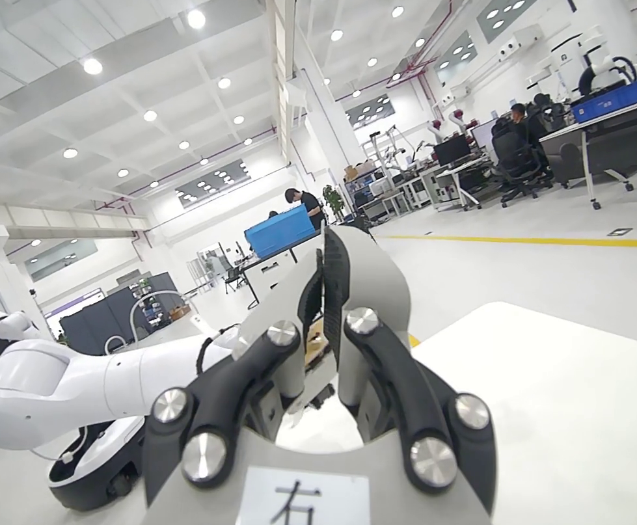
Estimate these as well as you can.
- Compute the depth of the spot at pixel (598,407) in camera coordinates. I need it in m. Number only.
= 0.304
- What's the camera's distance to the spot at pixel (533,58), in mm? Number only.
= 4905
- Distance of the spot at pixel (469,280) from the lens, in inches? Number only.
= 97.4
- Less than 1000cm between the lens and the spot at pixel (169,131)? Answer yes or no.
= yes
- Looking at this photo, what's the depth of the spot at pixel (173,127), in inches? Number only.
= 194.7
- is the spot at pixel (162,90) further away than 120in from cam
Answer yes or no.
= yes
